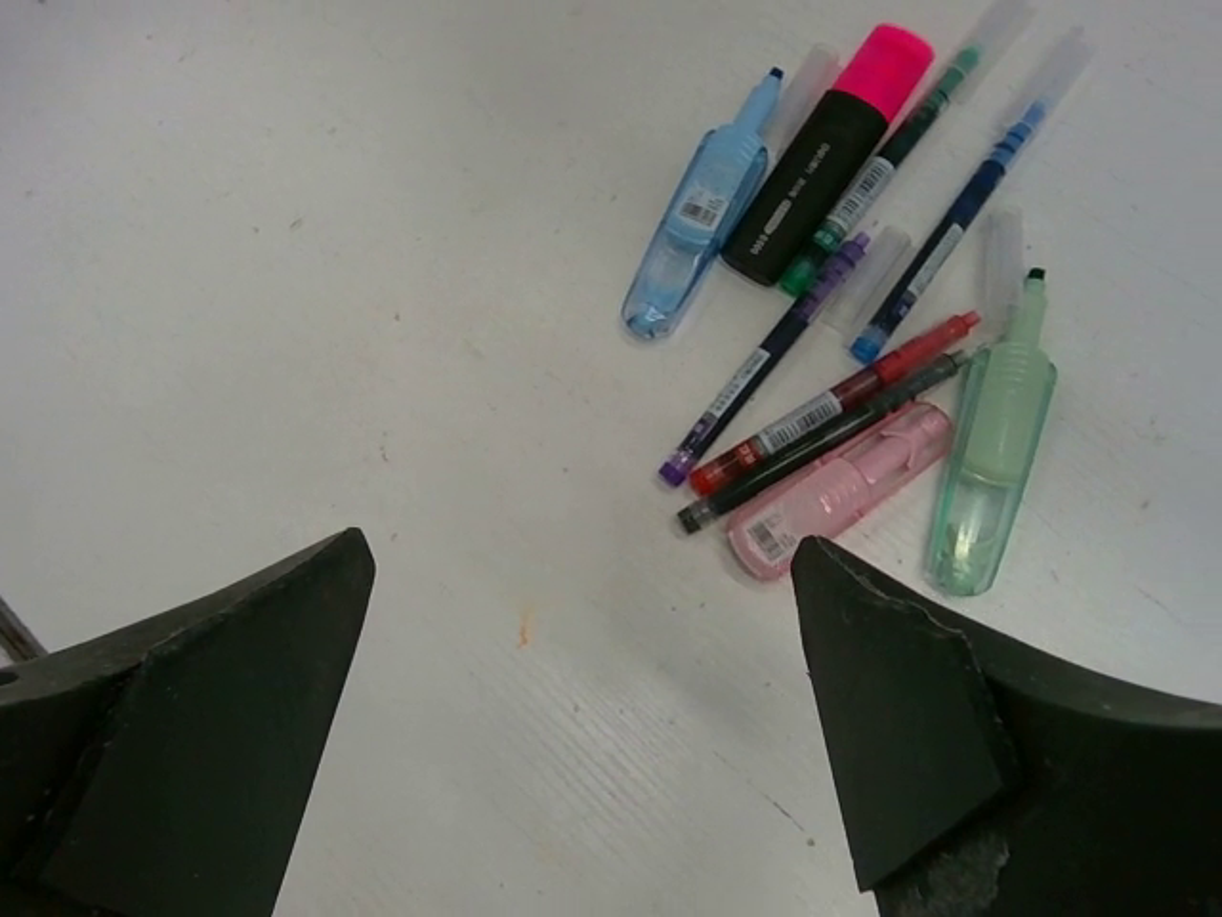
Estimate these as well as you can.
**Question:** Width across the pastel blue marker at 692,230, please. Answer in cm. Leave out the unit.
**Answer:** 2.5

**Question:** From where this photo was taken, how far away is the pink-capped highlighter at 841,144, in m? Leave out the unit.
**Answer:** 0.269

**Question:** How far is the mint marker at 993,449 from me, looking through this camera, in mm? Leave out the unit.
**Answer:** 245

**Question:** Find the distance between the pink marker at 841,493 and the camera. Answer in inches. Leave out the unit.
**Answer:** 9.9

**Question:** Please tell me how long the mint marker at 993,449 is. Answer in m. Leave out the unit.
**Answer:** 0.117

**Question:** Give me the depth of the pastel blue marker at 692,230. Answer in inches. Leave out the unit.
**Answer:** 10.8

